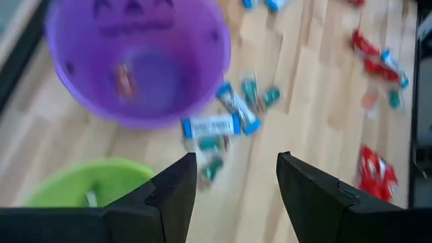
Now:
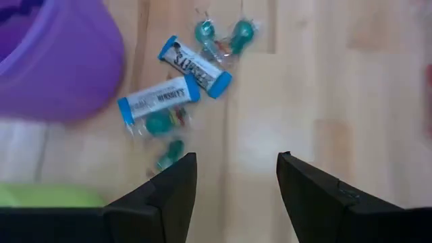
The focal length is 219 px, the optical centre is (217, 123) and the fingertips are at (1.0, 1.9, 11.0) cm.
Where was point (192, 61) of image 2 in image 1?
[238, 105]
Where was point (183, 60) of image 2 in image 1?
[233, 102]
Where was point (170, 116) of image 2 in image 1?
[219, 140]
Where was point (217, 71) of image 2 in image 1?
[252, 116]
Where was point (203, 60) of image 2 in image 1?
[245, 106]
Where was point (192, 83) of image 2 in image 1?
[236, 120]
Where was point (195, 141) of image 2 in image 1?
[230, 162]
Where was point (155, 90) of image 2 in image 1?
[211, 119]
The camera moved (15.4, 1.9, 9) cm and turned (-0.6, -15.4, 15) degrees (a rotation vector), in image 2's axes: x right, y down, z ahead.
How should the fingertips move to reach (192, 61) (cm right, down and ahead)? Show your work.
In image 1: (238, 105)
Lens distortion: small
With the camera's turn undone = (238, 105) rotated by (0.6, 15.4, -15) degrees = (294, 88)
Parallax in x = 294 − 192 = 102 px
Pixels from centre = 294 − 217 = 77 px
Depth = (focal length × move right − pixels from centre × move ahead) ÷ parallax = (219 × 15.4 − 77 × 9) ÷ 102 = (3372.6 − 693) ÷ 102 = 2679.6 ÷ 102 = 26.3 cm
Right of the camera = (x − centre x) × depth ÷ focal length = (192 − 217) × 26.3 ÷ 219 = -3.0 cm
Down from the camera = (y − centre y) × depth ÷ focal length = (61 − 123) × 26.3 ÷ 219 = -7.4 cm
From the fingertips = (right, down, depth) − fingertips = (-3.0, -7.4, 26.3) − (1.0, 1.9, 11.0) = (-4.0, -9.3, 15.3) cm
Would the fingertips close on that exact spot? no
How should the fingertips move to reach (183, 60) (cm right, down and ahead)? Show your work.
In image 1: (233, 102)
Lens distortion: small
With the camera's turn undone = (233, 102) rotated by (0.6, 15.4, -15) degrees = (287, 87)
Parallax in x = 287 − 183 = 104 px
Pixels from centre = 287 − 217 = 70 px
Depth = (focal length × move right − pixels from centre × move ahead) ÷ parallax = (219 × 15.4 − 70 × 9) ÷ 104 = (3372.6 − 630) ÷ 104 = 2742.6 ÷ 104 = 26.4 cm
Right of the camera = (x − centre x) × depth ÷ focal length = (183 − 217) × 26.4 ÷ 219 = -4.1 cm
Down from the camera = (y − centre y) × depth ÷ focal length = (60 − 123) × 26.4 ÷ 219 = -7.6 cm
From the fingertips = (right, down, depth) − fingertips = (-4.1, -7.6, 26.4) − (1.0, 1.9, 11.0) = (-5.1, -9.5, 15.4) cm
Would the fingertips close on that exact spot? no
